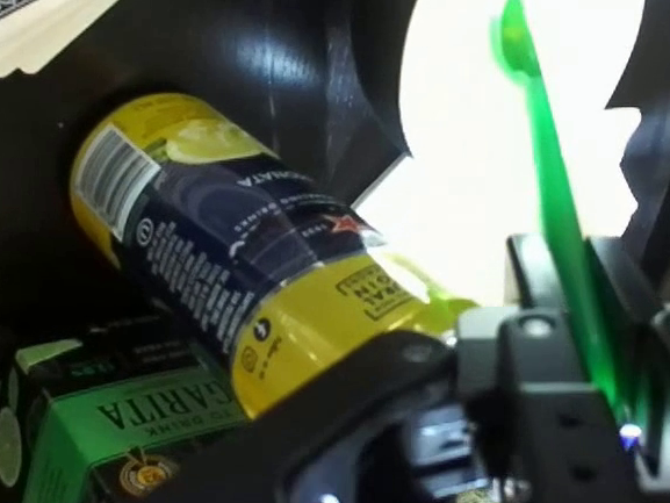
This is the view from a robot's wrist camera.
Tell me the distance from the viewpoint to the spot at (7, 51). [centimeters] approximately 23.6cm
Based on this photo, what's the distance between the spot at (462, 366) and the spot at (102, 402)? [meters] approximately 0.165m
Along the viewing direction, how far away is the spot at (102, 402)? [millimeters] approximately 263mm
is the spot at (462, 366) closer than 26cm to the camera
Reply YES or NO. YES
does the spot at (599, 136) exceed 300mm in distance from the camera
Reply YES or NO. YES
